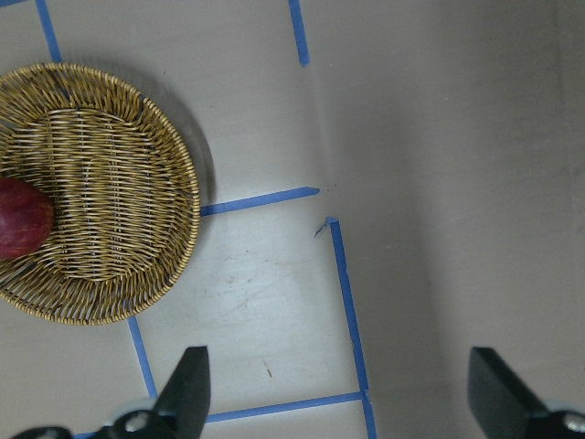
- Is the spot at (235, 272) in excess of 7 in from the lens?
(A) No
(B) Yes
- (B)
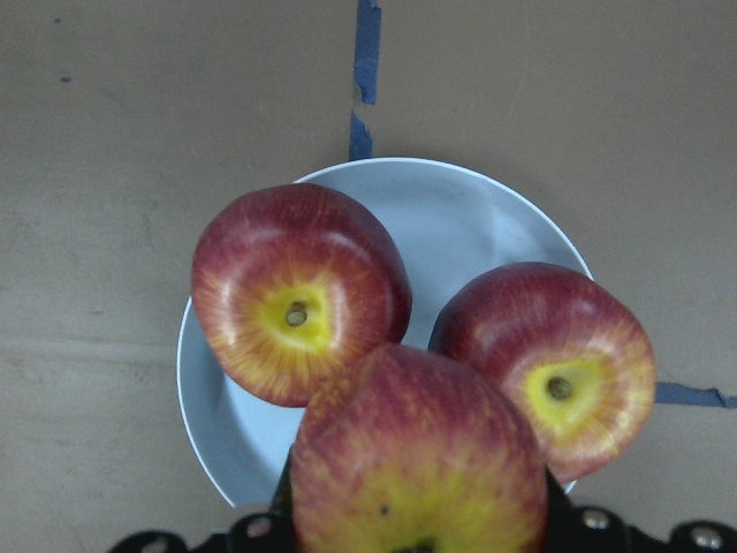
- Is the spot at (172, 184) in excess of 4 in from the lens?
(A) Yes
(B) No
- (A)
